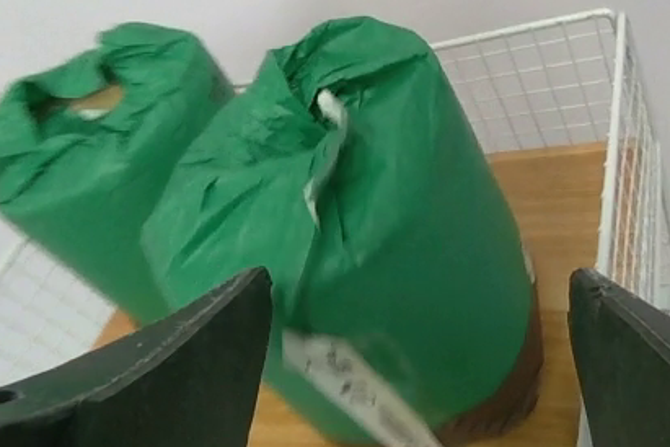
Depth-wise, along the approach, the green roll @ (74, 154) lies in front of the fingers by 10.1 cm.
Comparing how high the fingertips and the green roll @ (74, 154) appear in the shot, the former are lower.
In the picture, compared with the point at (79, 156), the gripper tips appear lower.
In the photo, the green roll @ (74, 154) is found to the left of the gripper.
